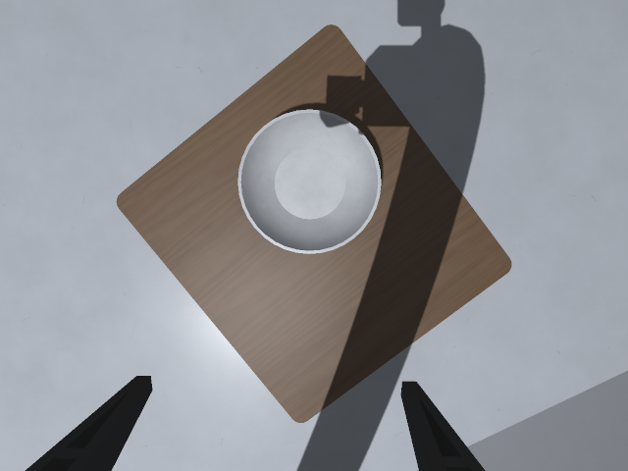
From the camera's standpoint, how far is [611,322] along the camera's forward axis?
437 millimetres

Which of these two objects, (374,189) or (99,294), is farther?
(99,294)

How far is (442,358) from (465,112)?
0.852 feet

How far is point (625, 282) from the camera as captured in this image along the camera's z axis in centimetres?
43.3

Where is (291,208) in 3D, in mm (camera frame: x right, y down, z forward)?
(-23, -28, 422)

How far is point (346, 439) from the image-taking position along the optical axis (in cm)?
45.1

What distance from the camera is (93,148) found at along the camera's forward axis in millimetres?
421

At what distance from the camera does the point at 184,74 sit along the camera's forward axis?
41.3 centimetres

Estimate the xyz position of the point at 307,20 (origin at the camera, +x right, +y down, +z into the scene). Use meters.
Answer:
(-0.006, -0.214, 0.407)

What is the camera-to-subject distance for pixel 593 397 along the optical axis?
55.10 inches

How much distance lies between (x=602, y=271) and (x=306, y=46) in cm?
38.6

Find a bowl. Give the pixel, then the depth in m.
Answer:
(309, 182), 0.419 m

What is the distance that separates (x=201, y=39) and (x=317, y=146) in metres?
0.157

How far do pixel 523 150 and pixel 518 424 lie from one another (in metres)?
1.329

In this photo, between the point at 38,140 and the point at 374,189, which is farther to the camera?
the point at 38,140

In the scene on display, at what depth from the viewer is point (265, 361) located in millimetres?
442

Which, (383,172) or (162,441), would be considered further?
(162,441)

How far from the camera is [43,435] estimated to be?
0.452 metres
